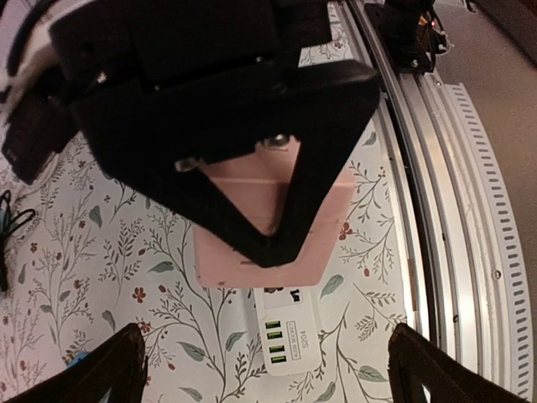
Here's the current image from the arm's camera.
- the pink socket cube at pixel x=254, y=180 distance from fingertips (m): 0.058
